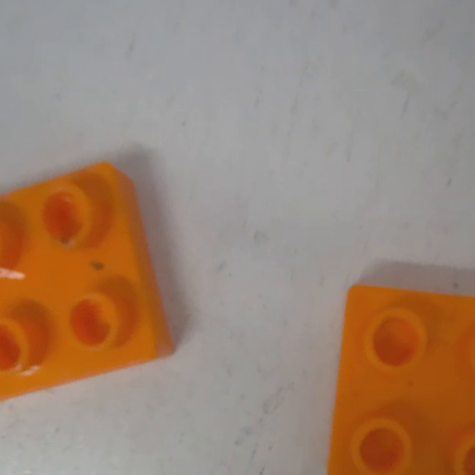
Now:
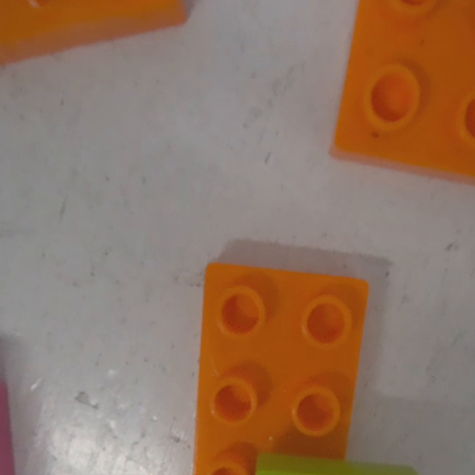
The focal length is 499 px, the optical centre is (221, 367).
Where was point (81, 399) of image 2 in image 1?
out of view
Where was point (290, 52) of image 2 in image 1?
[276, 374]
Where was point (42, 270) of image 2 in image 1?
out of view
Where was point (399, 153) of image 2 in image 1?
out of view
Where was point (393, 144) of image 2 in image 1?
out of view
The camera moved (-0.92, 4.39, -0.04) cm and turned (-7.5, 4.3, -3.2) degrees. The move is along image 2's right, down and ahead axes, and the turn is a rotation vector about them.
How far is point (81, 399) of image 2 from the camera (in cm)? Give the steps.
In image 1: out of view, so can't triangulate
Depth ≈ 10.8 cm
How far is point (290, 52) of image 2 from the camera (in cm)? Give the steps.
In image 1: (276, 374)
Lens distortion: small, but non-square pixels can throw off triangulation
Depth ≈ 9.2 cm
